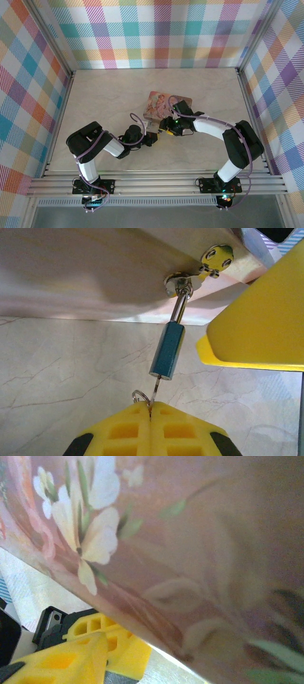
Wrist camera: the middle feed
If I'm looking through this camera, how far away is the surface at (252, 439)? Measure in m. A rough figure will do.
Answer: The camera is 0.19 meters from the surface at (252, 439).
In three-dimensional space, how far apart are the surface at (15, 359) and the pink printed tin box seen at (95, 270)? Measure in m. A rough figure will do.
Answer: About 0.06 meters.
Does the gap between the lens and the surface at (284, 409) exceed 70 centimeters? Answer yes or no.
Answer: no
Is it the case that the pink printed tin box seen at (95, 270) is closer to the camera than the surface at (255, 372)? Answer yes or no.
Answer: yes
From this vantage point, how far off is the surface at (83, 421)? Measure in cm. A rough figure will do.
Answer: Somewhere near 9 centimeters.
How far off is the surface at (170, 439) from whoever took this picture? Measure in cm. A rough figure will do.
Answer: The depth is 6 centimeters.
